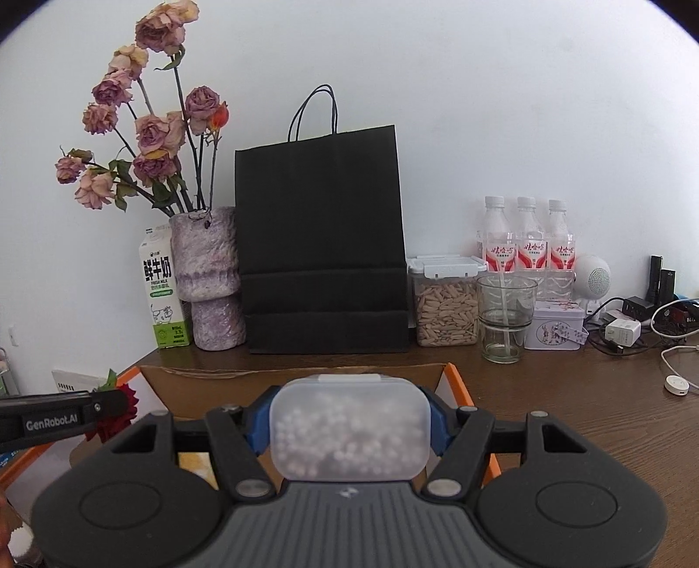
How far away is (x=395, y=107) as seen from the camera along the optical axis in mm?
476

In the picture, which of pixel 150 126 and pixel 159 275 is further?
pixel 159 275

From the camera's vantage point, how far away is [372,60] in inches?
17.71

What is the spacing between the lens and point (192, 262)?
476 mm

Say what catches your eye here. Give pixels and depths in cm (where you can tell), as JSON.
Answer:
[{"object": "frosted plastic container", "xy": [349, 430]}, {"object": "glass", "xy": [504, 318]}, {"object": "tin", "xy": [555, 326], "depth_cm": 41.5}]

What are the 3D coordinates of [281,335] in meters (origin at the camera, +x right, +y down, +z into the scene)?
(-0.108, 0.031, 0.501)

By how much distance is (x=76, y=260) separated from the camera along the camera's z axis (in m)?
0.66

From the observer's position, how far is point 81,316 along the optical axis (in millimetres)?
717

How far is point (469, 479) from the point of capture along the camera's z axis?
5.8cm

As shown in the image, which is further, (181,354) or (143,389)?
(181,354)

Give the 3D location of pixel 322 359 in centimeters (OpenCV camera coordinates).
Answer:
(-4.2, 6.6, 48.0)

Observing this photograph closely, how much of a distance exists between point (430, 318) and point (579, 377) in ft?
0.77

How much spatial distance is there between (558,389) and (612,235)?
1.304ft

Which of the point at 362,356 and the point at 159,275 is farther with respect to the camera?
the point at 159,275

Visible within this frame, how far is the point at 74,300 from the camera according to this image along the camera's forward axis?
2.315 ft

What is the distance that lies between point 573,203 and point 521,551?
2.090 feet

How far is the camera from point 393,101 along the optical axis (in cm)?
47.2

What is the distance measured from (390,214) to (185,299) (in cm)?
35.4
